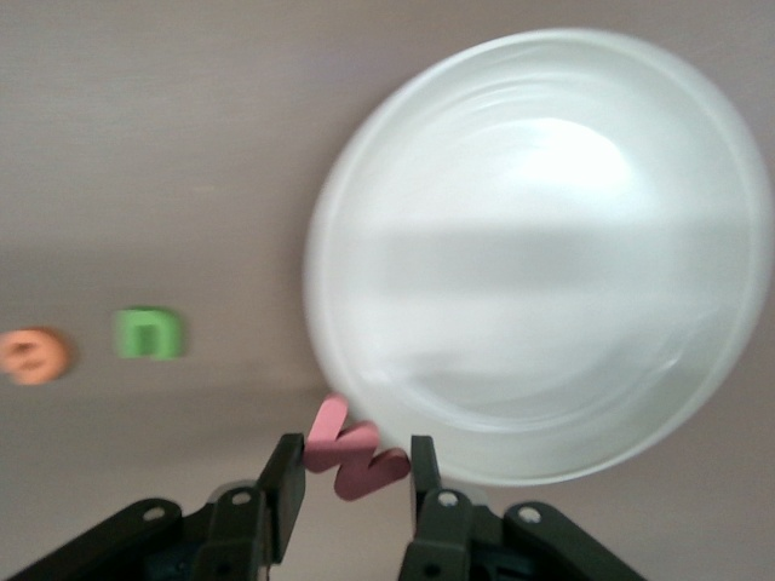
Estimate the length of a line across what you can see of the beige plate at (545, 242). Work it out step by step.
True size ≈ 19.9 cm
Edge pixels: (538, 32), (538, 484)
Size in pixels = 484 − 32 = 452 px
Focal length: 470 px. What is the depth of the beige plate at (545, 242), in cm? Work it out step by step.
Distance from the camera = focal length × true size / size in pixels = 470 × 19.9 / 452 = 20.7 cm
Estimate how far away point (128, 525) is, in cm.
10.5
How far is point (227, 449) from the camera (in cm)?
23.7
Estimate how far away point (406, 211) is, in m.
0.21
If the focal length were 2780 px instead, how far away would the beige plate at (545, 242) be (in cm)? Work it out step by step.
Distance from the camera = focal length × true size / size in pixels = 2780 × 19.9 / 452 = 122.4 cm
